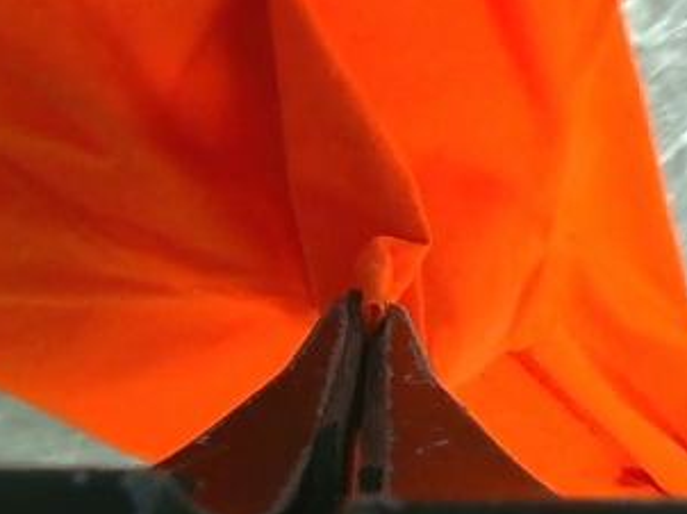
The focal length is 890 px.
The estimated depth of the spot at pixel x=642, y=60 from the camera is 32.9cm.
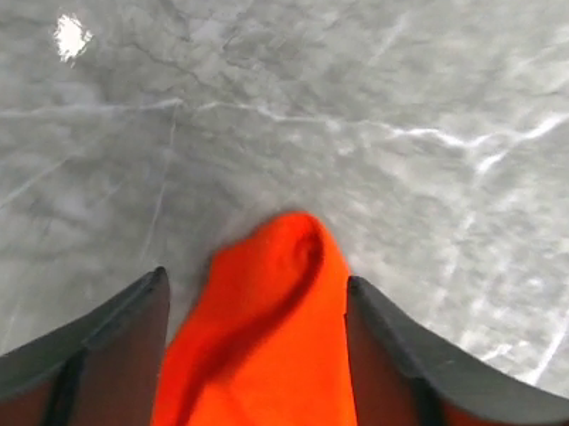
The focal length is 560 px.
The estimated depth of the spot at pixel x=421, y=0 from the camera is 25.4cm.
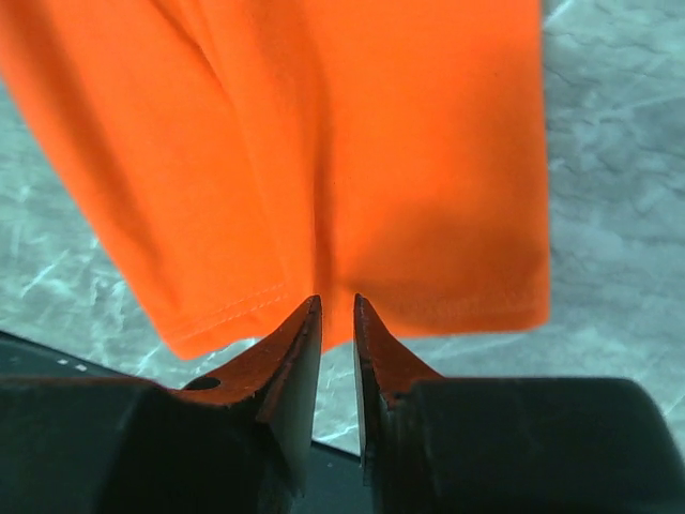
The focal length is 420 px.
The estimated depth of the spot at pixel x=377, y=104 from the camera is 14.9cm.
